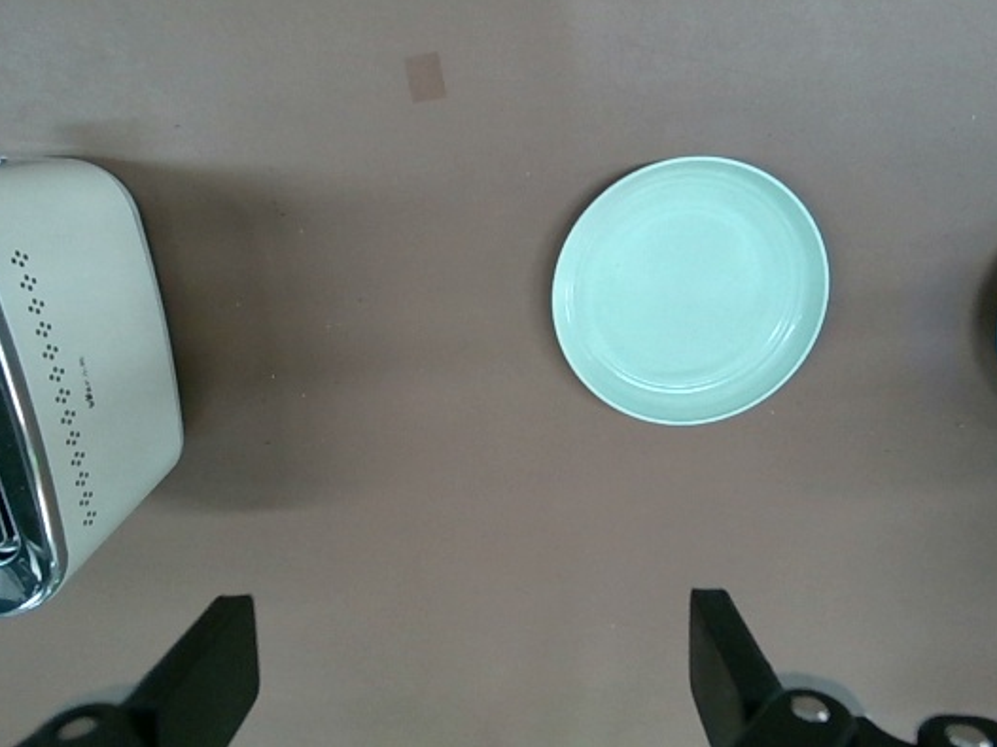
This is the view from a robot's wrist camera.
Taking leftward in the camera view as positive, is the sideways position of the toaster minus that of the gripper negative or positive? positive
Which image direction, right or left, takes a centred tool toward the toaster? left
